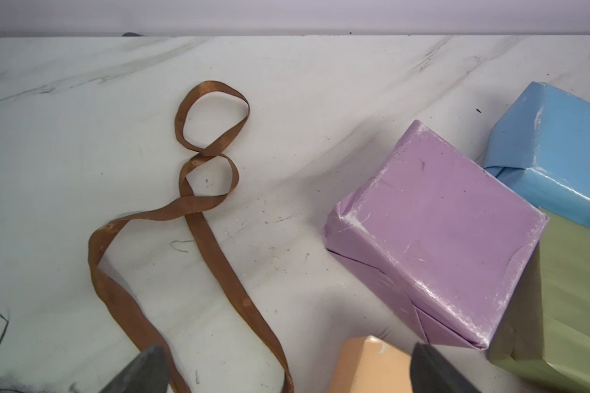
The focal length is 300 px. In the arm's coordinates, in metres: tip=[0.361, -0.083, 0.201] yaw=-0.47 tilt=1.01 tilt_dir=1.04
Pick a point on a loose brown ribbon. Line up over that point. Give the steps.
Loose brown ribbon: at (225, 277)
Spot straight below the gripper: (273, 374)
Error right in the image ≈ -0.047 m
Error up in the image ≈ 0.073 m
Image right, in the arm's axes = (cos(yaw), sin(yaw)) = (cos(-0.47), sin(-0.47)) = (0.892, -0.453)
Image up, in the arm's axes = (-sin(yaw), cos(yaw)) = (0.453, 0.892)
Move = error right · image right + error up · image up = -0.047 · (0.892, -0.453) + 0.073 · (0.453, 0.892) = (-0.009, 0.086) m
New position = tip + move = (0.361, -0.083) + (-0.009, 0.086) = (0.352, 0.003) m
Length of the move = √((-0.009)² + 0.086²) = 0.086 m
Lined up to begin with (within 0.02 m)? 0.086 ≥ 0.02, so no
